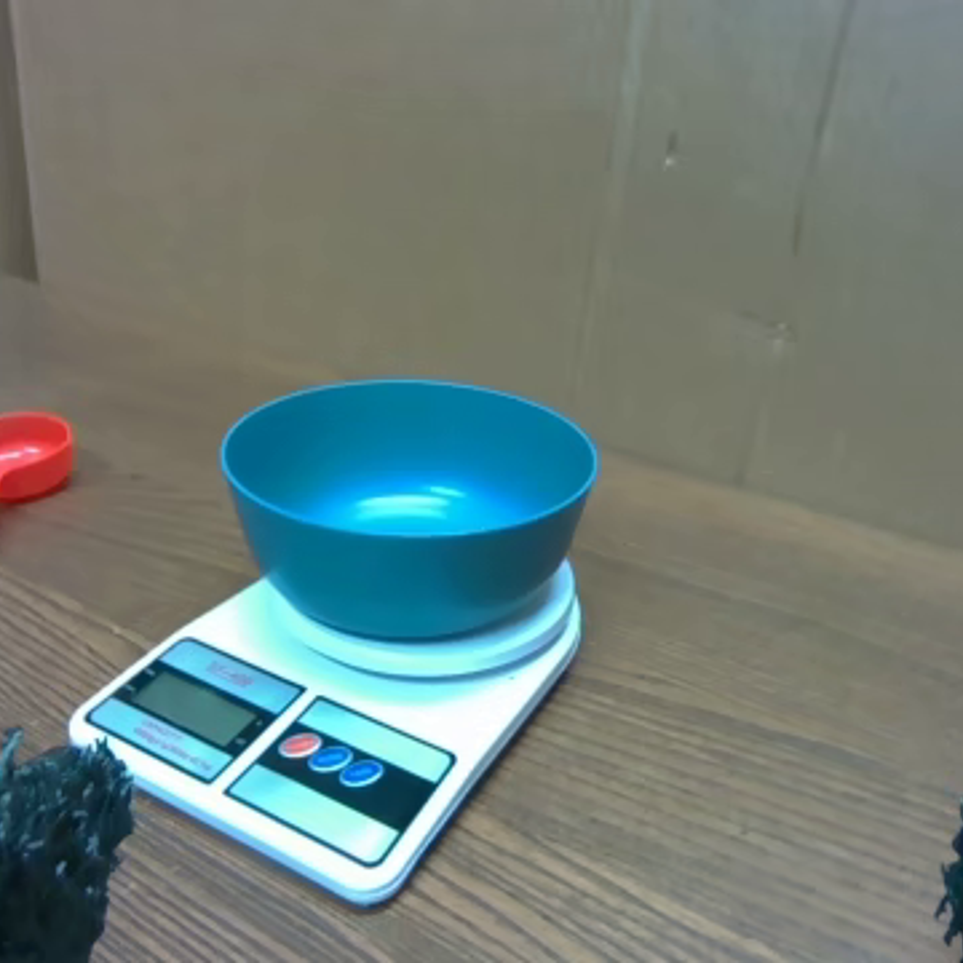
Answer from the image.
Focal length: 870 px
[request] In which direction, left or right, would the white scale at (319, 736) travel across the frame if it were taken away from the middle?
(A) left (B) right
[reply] (A) left
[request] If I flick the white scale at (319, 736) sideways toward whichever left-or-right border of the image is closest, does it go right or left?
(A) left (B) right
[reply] (A) left
